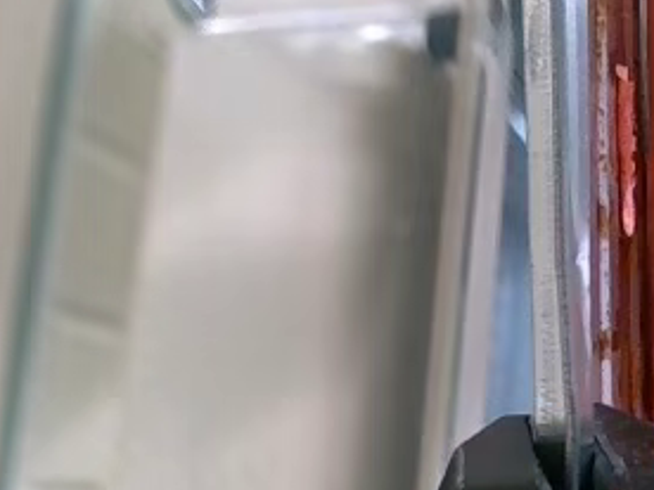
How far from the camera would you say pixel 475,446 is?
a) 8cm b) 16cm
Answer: a
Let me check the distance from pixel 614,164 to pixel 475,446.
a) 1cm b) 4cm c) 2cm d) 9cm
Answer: b
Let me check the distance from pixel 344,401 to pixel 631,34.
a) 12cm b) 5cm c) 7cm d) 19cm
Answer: d
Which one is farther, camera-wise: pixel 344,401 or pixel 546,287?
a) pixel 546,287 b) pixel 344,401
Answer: b
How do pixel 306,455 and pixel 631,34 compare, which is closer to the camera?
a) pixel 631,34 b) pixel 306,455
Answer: a
